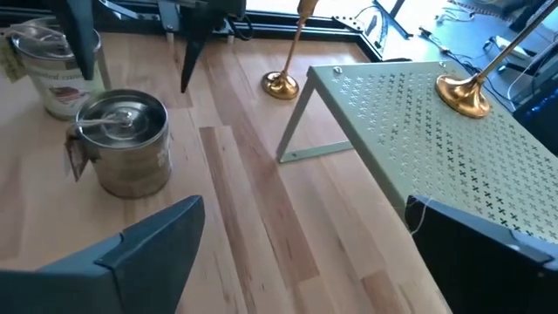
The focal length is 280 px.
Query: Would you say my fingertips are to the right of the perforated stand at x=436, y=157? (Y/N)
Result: N.
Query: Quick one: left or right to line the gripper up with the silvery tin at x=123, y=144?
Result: left
